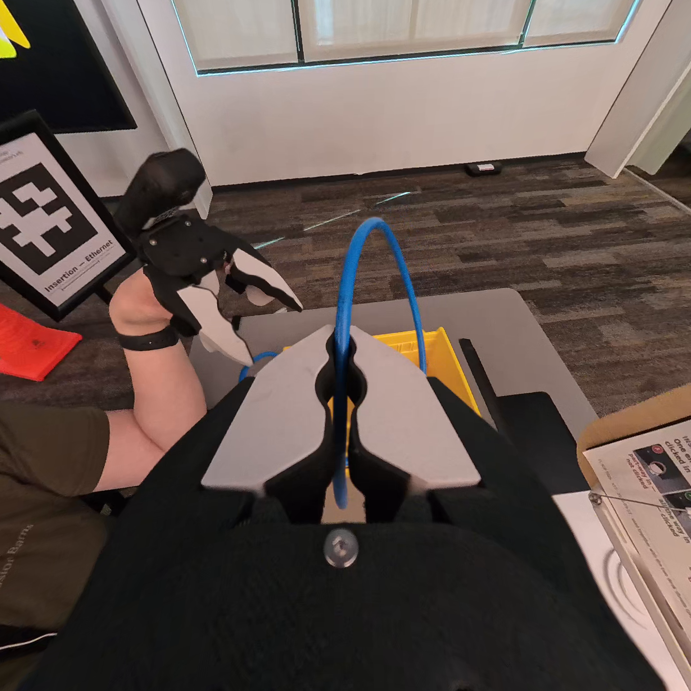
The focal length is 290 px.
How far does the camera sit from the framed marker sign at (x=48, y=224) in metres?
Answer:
Around 0.577 m.
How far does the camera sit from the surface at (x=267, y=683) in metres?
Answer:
Around 0.037 m.
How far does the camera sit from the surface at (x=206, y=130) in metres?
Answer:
Around 2.168 m.
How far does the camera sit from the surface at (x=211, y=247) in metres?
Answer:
Around 0.288 m.
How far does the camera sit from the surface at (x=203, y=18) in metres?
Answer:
Around 1.782 m.
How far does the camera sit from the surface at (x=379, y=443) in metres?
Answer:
Around 0.073 m.
